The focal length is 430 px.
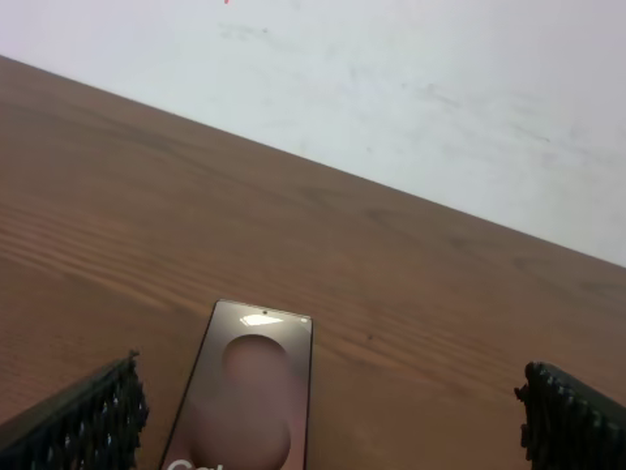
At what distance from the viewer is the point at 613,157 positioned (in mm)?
562

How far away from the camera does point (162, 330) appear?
0.299 m

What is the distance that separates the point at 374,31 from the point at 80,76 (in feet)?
1.329

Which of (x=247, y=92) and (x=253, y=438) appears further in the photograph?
(x=247, y=92)

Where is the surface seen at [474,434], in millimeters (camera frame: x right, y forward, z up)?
(117, 297, -144)

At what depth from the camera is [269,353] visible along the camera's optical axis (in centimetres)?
30.4

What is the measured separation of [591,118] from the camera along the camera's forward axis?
53.9 centimetres

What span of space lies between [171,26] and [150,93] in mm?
95

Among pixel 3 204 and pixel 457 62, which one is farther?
pixel 457 62

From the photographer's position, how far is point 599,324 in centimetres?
47.3

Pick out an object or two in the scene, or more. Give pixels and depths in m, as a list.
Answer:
- pale wall (513, 106): 0.546 m

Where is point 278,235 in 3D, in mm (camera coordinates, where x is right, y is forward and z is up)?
(-34, 436, -1)

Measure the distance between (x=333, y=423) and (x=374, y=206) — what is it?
328 mm

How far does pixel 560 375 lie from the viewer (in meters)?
0.082

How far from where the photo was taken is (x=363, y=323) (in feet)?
1.190

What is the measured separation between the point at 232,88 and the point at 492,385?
1.576 ft

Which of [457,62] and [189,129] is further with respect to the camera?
[189,129]

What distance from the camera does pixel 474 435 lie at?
11.67 inches
